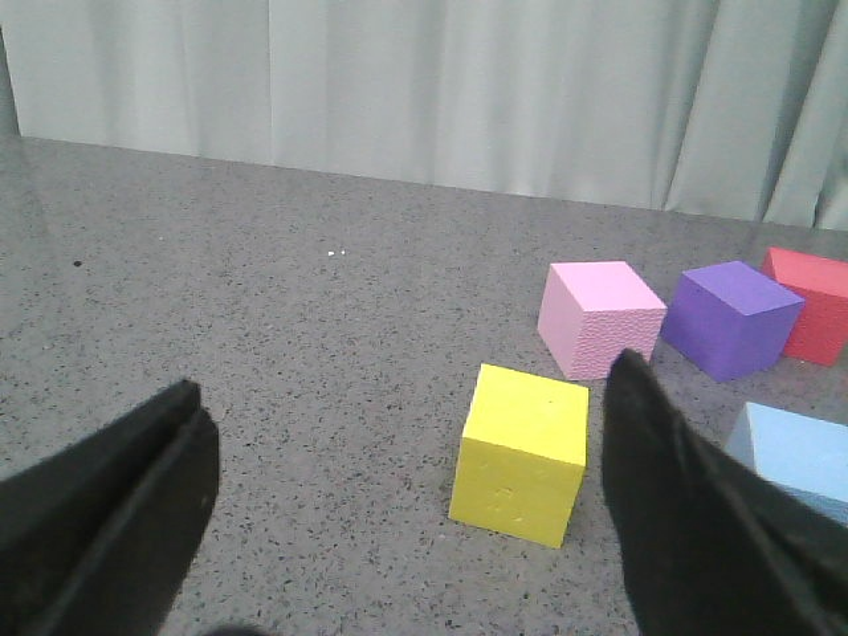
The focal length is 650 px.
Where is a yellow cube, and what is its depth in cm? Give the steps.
Pixel: (522, 449)
Endpoints: (501, 532), (543, 378)
Size in pixels = √((543 − 501)² + (532 − 378)²) = 160 px
Real size ≈ 8.3 cm
Depth = focal length × real size ÷ size in pixels = 650 × 8.3 ÷ 160 = 33.7 cm
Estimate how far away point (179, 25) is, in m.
0.67
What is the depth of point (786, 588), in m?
0.07
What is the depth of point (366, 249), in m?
0.59
